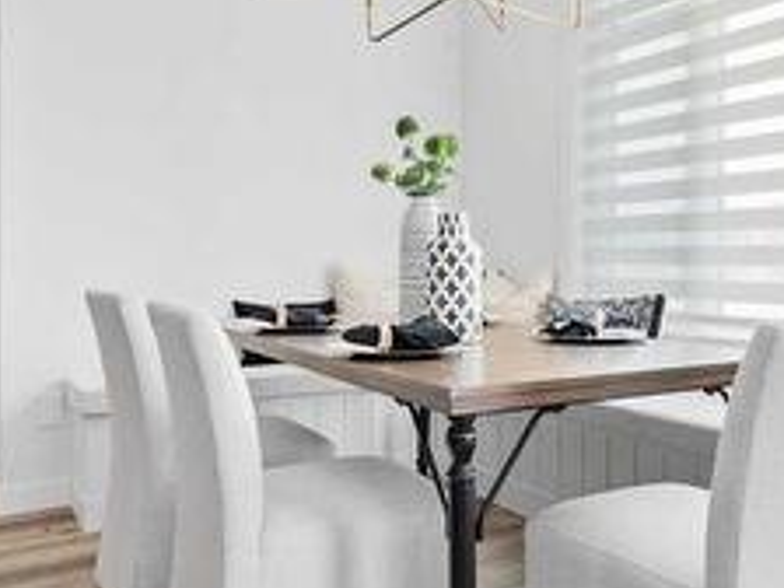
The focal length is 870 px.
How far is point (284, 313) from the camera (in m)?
2.468
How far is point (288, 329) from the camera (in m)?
2.295
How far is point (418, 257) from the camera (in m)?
2.150
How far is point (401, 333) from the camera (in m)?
1.722
